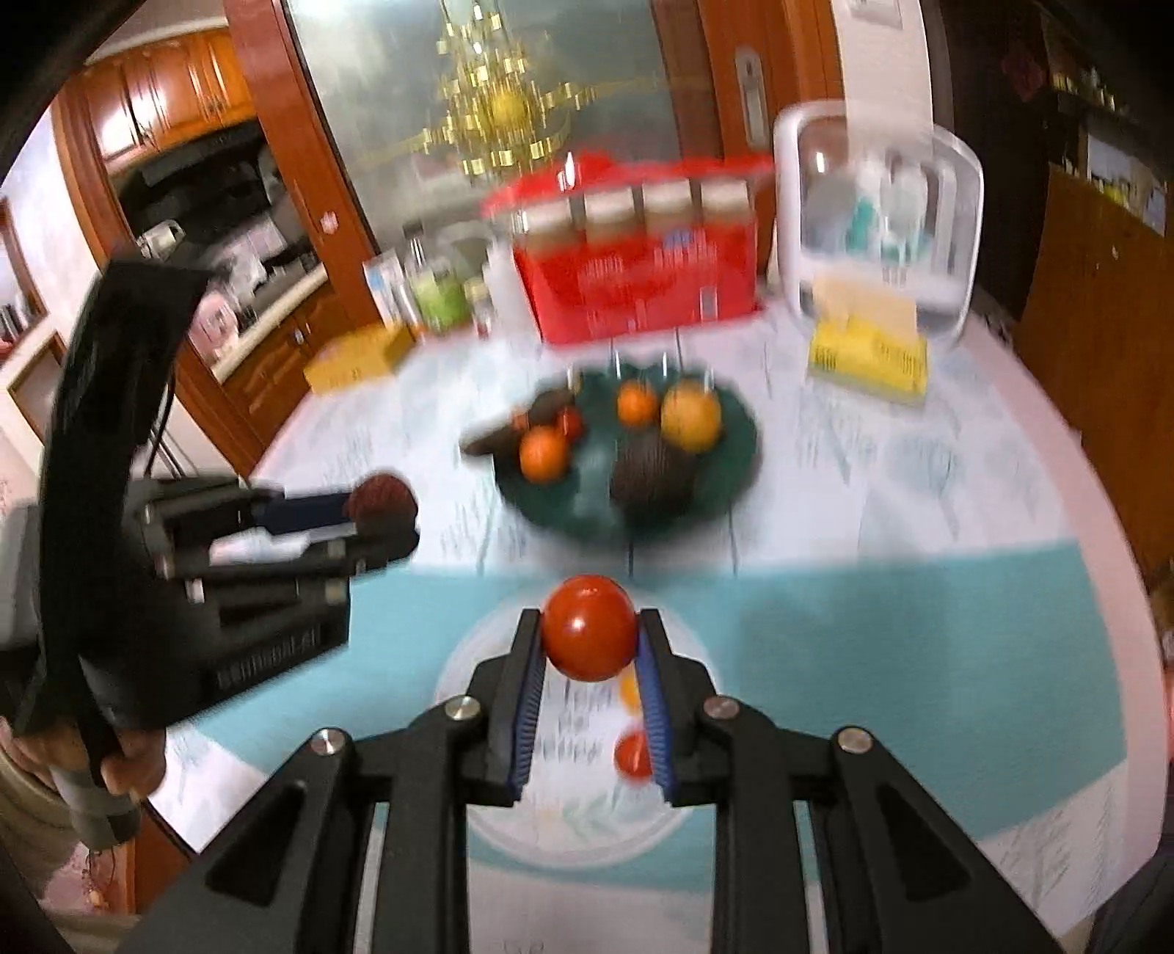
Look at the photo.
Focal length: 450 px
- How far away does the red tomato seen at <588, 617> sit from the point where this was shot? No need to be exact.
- ~11 cm.
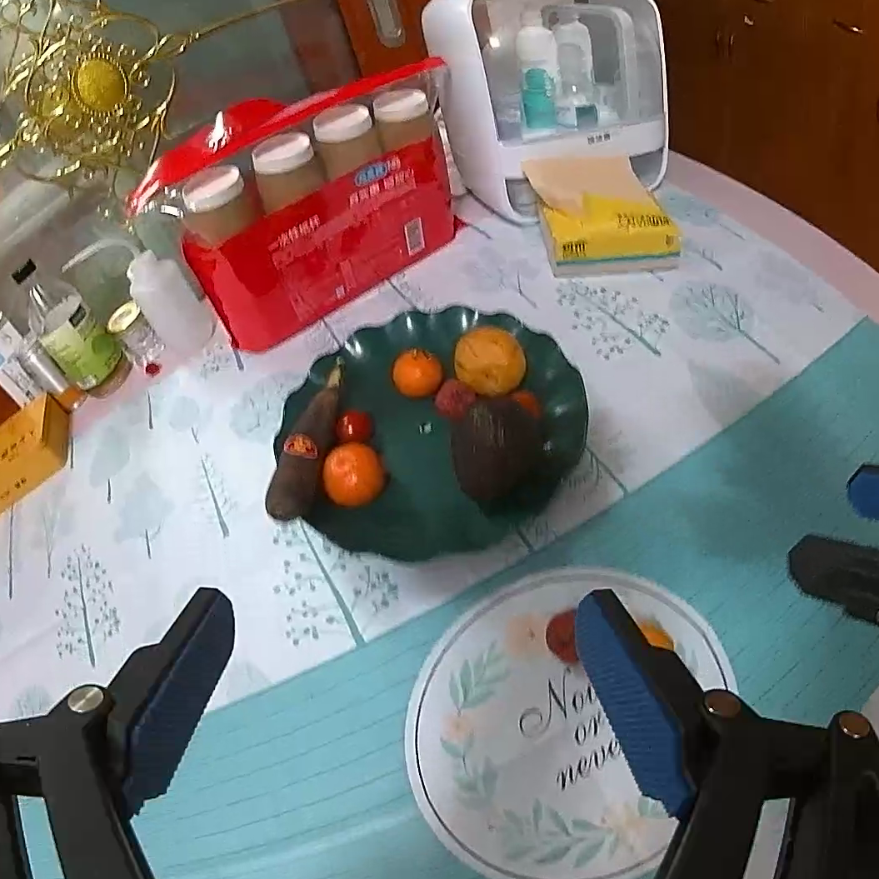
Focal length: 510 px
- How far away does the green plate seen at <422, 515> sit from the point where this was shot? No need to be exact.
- ~36 cm.
